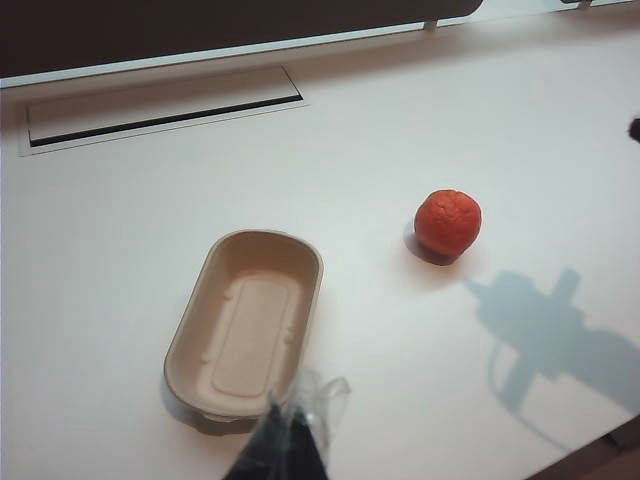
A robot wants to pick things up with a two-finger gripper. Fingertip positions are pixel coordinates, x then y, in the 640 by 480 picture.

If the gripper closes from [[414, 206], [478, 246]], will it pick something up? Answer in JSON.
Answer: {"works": true}

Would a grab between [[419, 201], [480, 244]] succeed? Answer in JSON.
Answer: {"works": true}

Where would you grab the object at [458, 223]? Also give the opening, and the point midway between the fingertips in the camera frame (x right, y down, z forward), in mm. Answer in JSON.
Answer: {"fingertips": [[410, 207], [485, 239]], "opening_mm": 90, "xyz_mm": [134, -20, 512]}

